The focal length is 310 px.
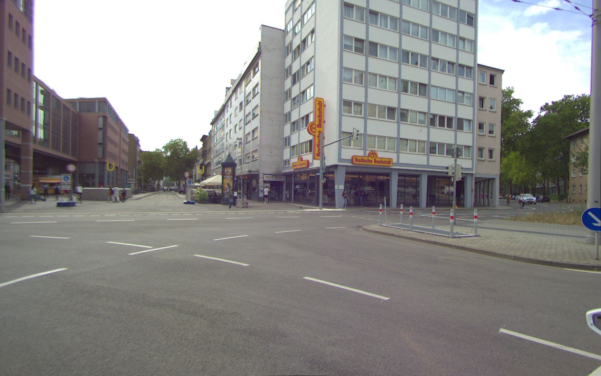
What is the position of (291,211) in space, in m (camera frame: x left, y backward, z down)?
(0.84, -22.53, 1.46)

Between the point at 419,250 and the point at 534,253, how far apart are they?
9.34 ft

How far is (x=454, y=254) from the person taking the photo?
838 centimetres

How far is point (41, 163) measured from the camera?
187ft

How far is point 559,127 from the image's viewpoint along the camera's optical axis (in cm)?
6703

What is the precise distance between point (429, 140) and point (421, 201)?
20.3ft

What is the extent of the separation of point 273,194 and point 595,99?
3458 cm

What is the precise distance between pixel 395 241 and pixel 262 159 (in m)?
30.9

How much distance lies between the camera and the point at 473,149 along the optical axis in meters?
35.1

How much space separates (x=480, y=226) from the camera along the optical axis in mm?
15524

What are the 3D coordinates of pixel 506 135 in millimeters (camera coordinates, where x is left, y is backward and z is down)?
(-43948, -66398, -11307)

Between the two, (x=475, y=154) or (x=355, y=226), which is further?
(x=475, y=154)

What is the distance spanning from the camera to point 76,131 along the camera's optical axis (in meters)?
67.4

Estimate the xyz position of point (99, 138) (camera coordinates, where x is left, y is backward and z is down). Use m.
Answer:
(44.52, -67.32, -10.90)

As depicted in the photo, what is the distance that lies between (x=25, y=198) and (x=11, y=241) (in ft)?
101

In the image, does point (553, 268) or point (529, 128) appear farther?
point (529, 128)

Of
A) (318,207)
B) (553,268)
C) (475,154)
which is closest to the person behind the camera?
(553,268)

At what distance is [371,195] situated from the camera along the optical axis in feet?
107

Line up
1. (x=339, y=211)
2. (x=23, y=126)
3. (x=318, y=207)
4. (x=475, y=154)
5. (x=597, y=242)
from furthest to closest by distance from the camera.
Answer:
(x=475, y=154), (x=23, y=126), (x=318, y=207), (x=339, y=211), (x=597, y=242)

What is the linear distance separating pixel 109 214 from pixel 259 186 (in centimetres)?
2271

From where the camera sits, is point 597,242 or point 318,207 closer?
point 597,242

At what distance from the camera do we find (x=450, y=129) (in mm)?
33201

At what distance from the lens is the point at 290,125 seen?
1486 inches
